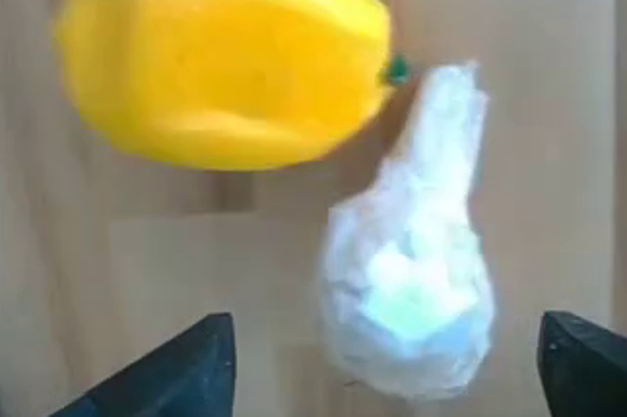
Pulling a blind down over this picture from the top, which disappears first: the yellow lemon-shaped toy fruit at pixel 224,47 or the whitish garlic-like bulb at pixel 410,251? the yellow lemon-shaped toy fruit
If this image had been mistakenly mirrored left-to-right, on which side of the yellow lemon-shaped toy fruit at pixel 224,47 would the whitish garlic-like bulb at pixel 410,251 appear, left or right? left
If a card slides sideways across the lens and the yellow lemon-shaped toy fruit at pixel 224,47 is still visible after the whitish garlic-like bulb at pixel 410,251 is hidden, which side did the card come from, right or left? right
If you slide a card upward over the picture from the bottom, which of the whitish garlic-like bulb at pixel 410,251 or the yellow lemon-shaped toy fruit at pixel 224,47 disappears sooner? the whitish garlic-like bulb
